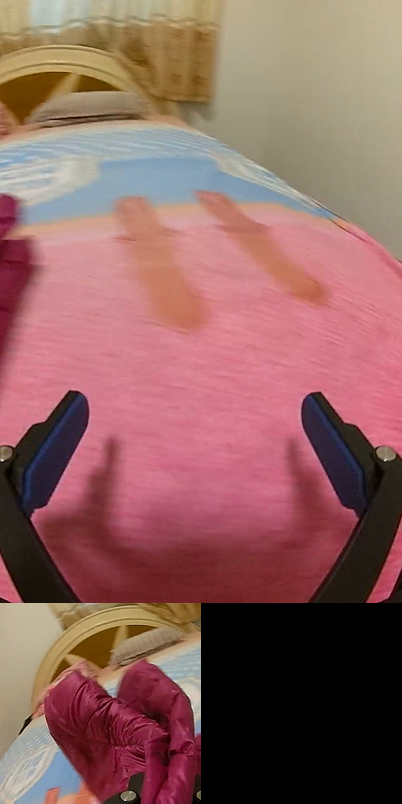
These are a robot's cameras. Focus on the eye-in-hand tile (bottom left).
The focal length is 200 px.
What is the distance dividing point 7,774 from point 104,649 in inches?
54.73

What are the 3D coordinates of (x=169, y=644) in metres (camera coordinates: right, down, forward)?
(0.518, -0.463, 1.410)

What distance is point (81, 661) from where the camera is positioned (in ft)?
6.006

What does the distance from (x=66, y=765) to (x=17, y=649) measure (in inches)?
70.88

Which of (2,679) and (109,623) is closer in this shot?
(109,623)

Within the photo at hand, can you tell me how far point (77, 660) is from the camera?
1.887m

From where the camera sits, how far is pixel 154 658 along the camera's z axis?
4.214 feet

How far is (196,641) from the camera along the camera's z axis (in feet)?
3.860

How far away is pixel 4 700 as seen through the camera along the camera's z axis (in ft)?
7.193

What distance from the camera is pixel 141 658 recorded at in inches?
58.66

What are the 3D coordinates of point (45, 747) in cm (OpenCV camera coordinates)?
(-24.9, 18.5, 82.7)

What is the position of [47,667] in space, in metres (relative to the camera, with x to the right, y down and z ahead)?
(-0.560, -0.355, 1.952)

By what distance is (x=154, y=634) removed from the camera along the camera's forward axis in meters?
1.455

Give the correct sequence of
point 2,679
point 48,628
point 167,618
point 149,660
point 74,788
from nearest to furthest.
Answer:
1. point 74,788
2. point 149,660
3. point 167,618
4. point 48,628
5. point 2,679

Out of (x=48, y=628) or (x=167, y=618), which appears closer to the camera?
(x=167, y=618)

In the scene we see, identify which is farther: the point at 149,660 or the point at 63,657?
the point at 63,657

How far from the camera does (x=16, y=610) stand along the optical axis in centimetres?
184.7

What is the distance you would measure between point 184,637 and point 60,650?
3.805 ft

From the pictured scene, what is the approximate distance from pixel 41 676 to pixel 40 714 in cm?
58.4

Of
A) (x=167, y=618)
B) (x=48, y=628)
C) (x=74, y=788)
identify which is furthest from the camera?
(x=48, y=628)

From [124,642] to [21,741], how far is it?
1.114 m

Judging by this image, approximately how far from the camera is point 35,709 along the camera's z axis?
1598 mm

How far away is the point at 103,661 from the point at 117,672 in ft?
1.469
